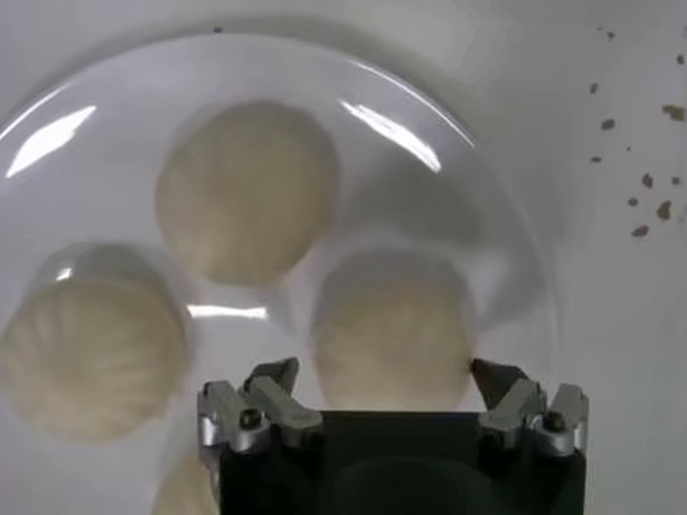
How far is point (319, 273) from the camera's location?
0.816ft

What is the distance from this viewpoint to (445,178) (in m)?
0.243

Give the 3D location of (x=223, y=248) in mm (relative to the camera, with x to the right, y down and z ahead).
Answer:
(-61, -5, 235)

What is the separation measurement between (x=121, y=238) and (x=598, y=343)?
0.889ft

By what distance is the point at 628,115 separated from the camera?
0.251 metres

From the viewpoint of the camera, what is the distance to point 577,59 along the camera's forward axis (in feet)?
0.812

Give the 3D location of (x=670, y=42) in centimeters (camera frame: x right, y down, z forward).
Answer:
(18.5, -12.1, 24.8)

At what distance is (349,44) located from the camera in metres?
0.245

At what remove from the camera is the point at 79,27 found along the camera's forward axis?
0.241m

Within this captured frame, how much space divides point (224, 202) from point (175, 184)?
2.7cm

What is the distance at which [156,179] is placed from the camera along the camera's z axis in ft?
0.785

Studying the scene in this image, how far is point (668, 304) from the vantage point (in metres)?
0.258

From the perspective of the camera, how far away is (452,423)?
0.156 metres

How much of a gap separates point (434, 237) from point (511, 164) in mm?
60

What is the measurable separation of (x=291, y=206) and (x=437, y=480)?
0.490 ft

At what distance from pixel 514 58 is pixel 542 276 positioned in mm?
121

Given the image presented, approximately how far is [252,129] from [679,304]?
10.29 inches

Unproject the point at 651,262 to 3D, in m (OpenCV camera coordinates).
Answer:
(0.179, 0.003, 0.256)

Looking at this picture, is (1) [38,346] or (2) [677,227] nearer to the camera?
(1) [38,346]
